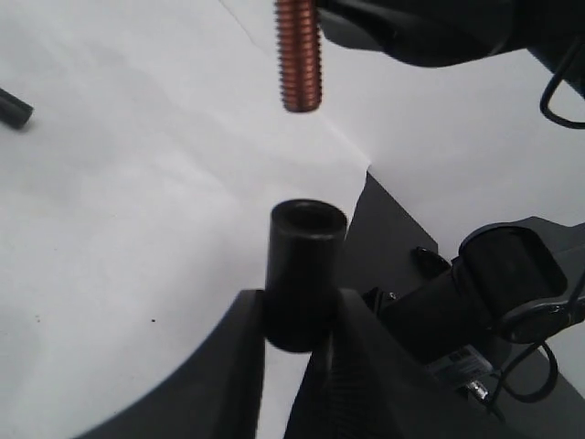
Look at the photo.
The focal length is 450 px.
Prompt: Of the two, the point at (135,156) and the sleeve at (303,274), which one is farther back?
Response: point at (135,156)

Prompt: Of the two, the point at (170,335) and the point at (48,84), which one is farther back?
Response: point at (48,84)

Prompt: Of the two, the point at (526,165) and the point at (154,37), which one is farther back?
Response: point at (526,165)

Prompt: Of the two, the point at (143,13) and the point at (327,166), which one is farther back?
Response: point at (327,166)

